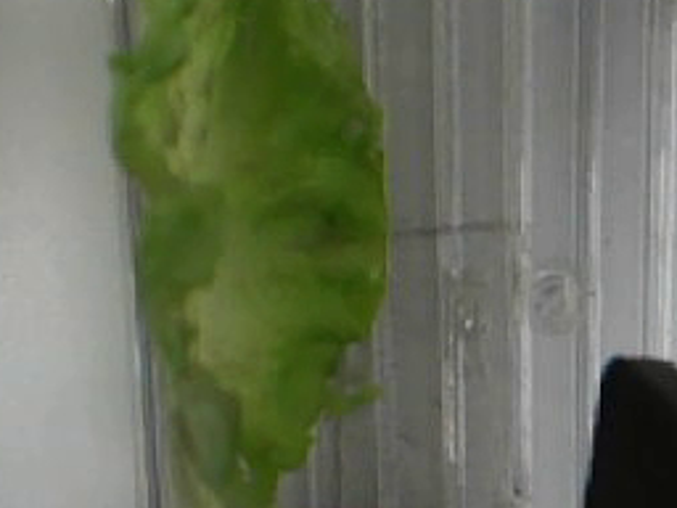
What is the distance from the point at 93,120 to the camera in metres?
0.20

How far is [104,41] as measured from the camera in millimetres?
193

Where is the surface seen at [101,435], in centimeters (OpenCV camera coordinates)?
(-3.8, 2.9, 21.3)

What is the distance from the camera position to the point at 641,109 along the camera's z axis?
0.21 metres

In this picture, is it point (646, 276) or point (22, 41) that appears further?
point (646, 276)

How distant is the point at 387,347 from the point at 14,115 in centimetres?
7.1

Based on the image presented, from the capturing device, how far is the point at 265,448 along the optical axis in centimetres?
19.9

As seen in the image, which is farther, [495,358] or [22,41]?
[495,358]

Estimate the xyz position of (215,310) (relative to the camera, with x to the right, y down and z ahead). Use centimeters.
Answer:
(-1.8, 0.8, 18.9)

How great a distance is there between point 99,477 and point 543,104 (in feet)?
0.31

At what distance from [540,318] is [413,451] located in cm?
3.0

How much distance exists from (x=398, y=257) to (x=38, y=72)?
0.06m

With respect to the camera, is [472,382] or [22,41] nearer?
[22,41]

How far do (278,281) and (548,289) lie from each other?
0.05 metres

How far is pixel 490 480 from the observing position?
0.743ft

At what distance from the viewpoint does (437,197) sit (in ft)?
0.69

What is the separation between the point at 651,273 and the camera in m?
0.22

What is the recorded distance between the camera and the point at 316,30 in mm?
193

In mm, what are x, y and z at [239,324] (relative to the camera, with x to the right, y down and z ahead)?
(-14, 10, 192)

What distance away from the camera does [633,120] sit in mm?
210
